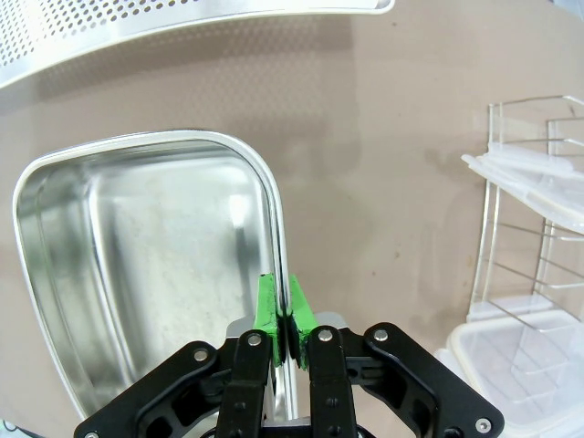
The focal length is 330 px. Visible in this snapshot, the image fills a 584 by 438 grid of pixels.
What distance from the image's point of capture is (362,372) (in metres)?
0.102

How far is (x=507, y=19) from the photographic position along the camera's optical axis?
0.868 ft

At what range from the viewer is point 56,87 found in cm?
24.3

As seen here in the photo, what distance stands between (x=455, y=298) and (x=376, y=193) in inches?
5.34

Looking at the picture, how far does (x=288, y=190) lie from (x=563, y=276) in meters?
0.350

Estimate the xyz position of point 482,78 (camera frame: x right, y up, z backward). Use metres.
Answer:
(0.186, 0.146, -0.272)

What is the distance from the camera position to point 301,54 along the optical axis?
258mm

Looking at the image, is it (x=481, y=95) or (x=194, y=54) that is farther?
(x=481, y=95)

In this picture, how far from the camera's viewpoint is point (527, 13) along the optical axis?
264 millimetres

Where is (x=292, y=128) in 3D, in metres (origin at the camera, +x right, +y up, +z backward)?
(-0.003, 0.080, -0.266)

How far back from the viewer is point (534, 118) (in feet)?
0.925

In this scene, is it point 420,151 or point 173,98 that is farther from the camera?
point 420,151

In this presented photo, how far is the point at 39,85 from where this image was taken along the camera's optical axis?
9.49 inches

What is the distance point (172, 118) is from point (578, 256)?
484 mm

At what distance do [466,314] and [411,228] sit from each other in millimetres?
115

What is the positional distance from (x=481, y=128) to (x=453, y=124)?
3.3cm

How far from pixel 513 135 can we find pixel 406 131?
128mm

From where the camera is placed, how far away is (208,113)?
0.850 ft

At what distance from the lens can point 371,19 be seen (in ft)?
0.843

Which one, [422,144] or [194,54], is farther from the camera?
[422,144]

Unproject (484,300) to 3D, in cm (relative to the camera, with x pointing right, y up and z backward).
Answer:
(19.6, -7.9, -30.1)
